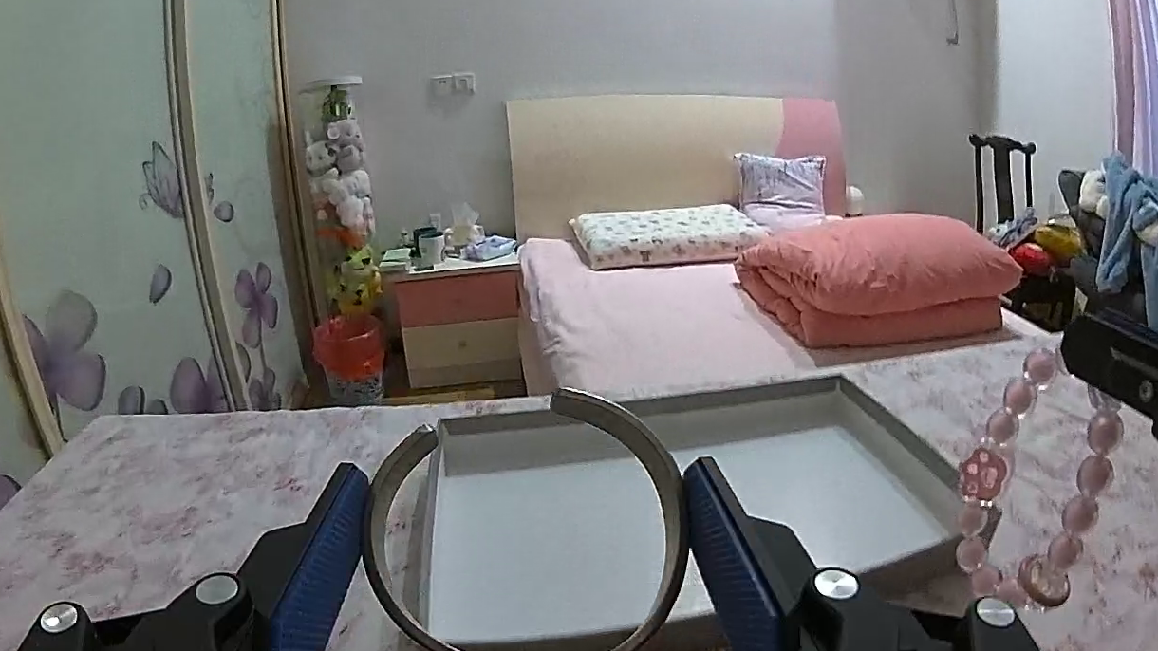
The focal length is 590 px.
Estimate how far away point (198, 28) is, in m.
1.326
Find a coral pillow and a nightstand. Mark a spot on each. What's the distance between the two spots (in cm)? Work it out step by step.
Coral pillow: at (873, 264), depth ≈ 119.4 cm
Nightstand: at (457, 310), depth ≈ 207.0 cm
Difference across the image ≈ 105.9 cm
Depth difference = 207.0 − 119.4 = 87.6 cm
Total distance = √(difference across the image² + depth difference²) = √(105.9² + 87.6²) = 137.4 cm
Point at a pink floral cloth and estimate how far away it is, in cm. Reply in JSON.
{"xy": [151, 503], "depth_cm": 35.9}
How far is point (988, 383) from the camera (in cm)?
43.8
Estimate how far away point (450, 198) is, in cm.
228.0
